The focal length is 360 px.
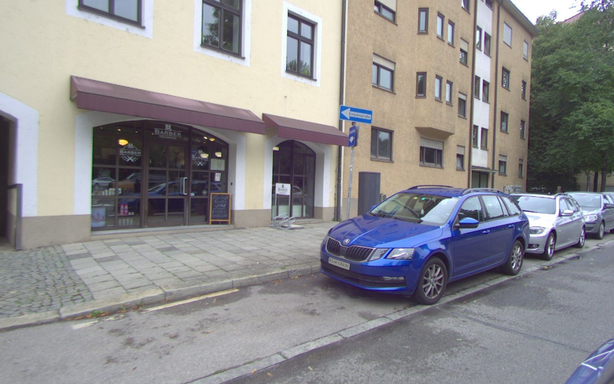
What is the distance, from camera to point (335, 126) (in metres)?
12.1

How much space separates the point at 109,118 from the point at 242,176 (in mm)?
3531

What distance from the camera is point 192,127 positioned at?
9.26 m

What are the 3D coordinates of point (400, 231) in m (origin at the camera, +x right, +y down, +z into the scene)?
(1.24, 0.50, 4.70)

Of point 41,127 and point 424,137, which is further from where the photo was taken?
point 424,137

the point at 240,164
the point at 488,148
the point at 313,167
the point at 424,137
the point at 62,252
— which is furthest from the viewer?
the point at 488,148

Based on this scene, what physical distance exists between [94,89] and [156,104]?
1.15 metres

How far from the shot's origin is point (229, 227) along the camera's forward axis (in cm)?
973

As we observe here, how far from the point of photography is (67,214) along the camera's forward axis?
7.21 m

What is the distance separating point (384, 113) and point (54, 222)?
11417mm

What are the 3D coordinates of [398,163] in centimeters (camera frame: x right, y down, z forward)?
(386, -118, 1501)

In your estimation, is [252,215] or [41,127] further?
[252,215]

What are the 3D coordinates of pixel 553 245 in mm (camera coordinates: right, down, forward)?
(5361, 1122, 7740)

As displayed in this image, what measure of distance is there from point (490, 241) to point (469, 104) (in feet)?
53.2

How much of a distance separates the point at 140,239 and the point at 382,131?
11429 mm

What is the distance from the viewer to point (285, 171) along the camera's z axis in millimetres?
13836

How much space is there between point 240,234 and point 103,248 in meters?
2.93

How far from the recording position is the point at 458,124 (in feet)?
61.0

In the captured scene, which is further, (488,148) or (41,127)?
(488,148)

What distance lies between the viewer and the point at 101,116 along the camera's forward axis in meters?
7.56

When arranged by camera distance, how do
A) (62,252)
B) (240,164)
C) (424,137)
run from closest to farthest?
(62,252) → (240,164) → (424,137)

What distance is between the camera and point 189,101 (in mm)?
8455

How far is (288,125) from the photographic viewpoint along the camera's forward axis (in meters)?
9.93
